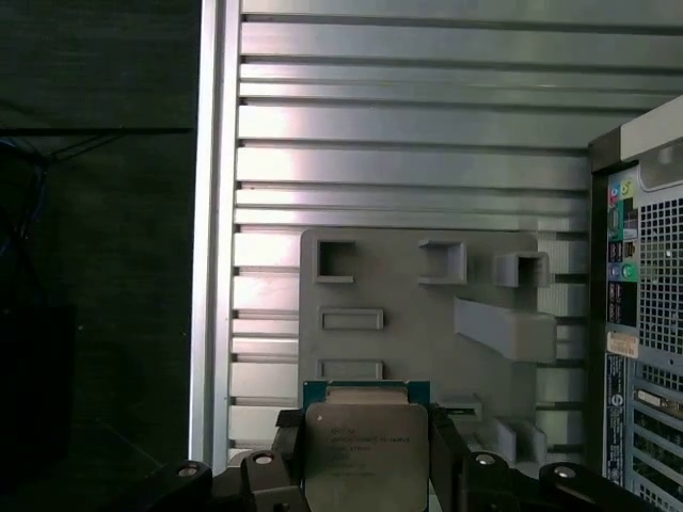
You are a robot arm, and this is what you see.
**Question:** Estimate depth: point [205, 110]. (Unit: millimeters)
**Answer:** Point [205, 110] sits about 392 millimeters away.

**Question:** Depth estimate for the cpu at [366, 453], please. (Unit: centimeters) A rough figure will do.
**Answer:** The camera is 14 centimeters from the cpu at [366, 453].

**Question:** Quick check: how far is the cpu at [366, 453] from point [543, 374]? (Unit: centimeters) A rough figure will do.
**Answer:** Best guess: 31 centimeters.

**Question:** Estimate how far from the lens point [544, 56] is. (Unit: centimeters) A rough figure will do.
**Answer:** It's 40 centimeters away.

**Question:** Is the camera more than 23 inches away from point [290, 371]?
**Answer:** Nope.

